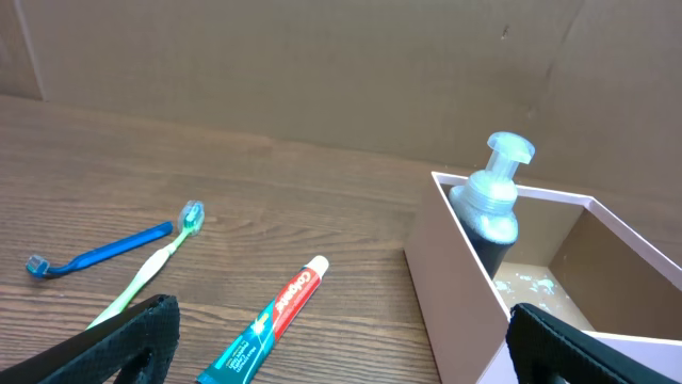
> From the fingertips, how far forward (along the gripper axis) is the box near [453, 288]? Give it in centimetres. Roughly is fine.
13 centimetres
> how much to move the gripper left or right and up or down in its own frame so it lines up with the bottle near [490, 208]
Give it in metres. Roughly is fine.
0.12 metres right; 0.06 metres down
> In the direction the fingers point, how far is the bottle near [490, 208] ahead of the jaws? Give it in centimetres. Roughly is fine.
18 centimetres
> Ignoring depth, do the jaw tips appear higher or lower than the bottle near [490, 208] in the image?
lower
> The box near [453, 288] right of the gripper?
yes
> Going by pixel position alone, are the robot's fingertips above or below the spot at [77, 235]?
below
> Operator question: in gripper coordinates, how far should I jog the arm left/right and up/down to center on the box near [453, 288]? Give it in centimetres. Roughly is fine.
8 centimetres right; 11 centimetres down
